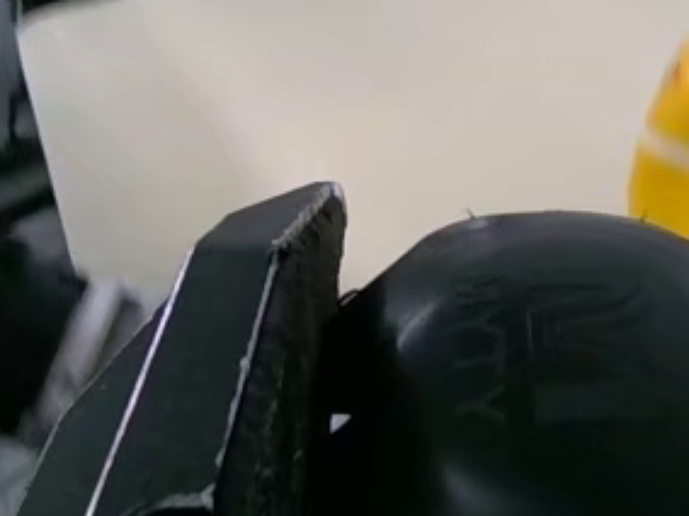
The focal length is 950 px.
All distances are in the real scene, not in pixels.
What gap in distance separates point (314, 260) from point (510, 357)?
0.02 m

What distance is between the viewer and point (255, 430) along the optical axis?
0.07 metres

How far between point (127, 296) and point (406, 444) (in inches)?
10.25

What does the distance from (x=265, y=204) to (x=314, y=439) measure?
0.02m

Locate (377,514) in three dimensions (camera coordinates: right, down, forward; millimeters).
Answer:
(3, 20, 76)

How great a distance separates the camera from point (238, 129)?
579 millimetres

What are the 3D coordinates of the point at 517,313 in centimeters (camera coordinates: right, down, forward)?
(1.4, 0.5, 7.8)

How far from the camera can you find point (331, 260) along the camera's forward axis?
0.09 meters

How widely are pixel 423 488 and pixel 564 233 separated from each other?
28 millimetres

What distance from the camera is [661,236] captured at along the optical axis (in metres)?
0.09

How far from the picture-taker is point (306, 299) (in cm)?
8.3

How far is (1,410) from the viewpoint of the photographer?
1.017 ft

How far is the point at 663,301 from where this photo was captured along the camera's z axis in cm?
7.7

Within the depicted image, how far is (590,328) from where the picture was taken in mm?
76

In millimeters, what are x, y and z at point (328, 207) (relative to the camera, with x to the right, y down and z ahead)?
(-1, -5, 94)

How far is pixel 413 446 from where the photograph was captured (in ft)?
0.24
